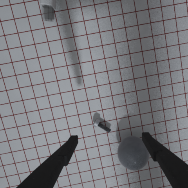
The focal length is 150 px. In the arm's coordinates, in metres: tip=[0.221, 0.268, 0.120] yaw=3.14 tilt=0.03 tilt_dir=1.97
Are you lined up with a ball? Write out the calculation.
Ball: pixel (132, 153)
Spot straight below the gripper: (109, 120)
Offset right in the picture ≈ 0.026 m
Offset up in the picture ≈ -0.029 m
Picture right, in the arm's axes = (cos(yaw), sin(yaw)) = (cos(3.14), sin(3.14)) = (-1.000, 0.002)
Picture up, in the arm's axes = (-sin(yaw), cos(yaw)) = (-0.002, -1.000)
Move = offset right × picture right + offset up × picture up = 0.026 × (-1.000, 0.002) + (-0.029) × (-0.002, -1.000) = (-0.026, 0.029) m
Target = tip + move = (0.221, 0.268) + (-0.026, 0.029) = (0.195, 0.297) m
Distance to move = √((-0.026)² + 0.029²) = 0.039 m
Lined up (within 0.02 m)? 0.039 ≥ 0.02, so no
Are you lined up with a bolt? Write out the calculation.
Bolt: pixel (101, 125)
Spot straight below the gripper: (109, 120)
Offset right in the picture ≈ -0.011 m
Offset up in the picture ≈ -0.005 m
Picture right, in the arm's axes = (cos(yaw), sin(yaw)) = (cos(3.14), sin(3.14)) = (-1.000, 0.002)
Picture up, in the arm's axes = (-sin(yaw), cos(yaw)) = (-0.002, -1.000)
Move = offset right × picture right + offset up × picture up = -0.011 × (-1.000, 0.002) + (-0.005) × (-0.002, -1.000) = (0.011, 0.005) m
Target = tip + move = (0.221, 0.268) + (0.011, 0.005) = (0.232, 0.273) m
Distance to move = √(0.011² + 0.005²) = 0.012 m
Lined up (within 0.02 m)? 0.012 < 0.02, so yes
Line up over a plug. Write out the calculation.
Plug: pixel (47, 9)
Spot straight below the gripper: (109, 120)
Offset right in the picture ≈ -0.066 m
Offset up in the picture ≈ 0.137 m
Picture right, in the arm's axes = (cos(yaw), sin(yaw)) = (cos(3.14), sin(3.14)) = (-1.000, 0.002)
Picture up, in the arm's axes = (-sin(yaw), cos(yaw)) = (-0.002, -1.000)
Move = offset right × picture right + offset up × picture up = -0.066 × (-1.000, 0.002) + 0.137 × (-0.002, -1.000) = (0.066, -0.137) m
Target = tip + move = (0.221, 0.268) + (0.066, -0.137) = (0.287, 0.131) m
Distance to move = √(0.066² + (-0.137)²) = 0.152 m
Lined up to begin with (within 0.02 m)? 0.152 ≥ 0.02, so no
